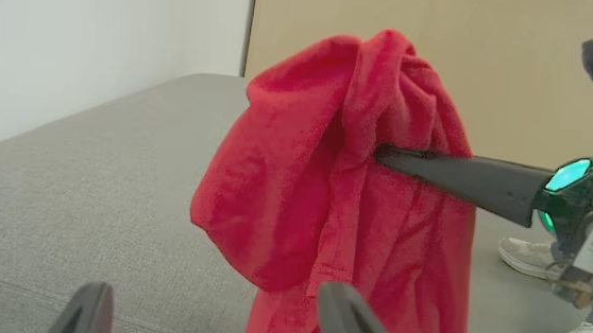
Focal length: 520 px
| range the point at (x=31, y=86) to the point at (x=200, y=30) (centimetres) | 61 |
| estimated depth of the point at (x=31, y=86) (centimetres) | 76 |
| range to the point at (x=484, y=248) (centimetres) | 145 |
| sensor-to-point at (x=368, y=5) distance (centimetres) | 162 |
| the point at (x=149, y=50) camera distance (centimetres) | 108 |
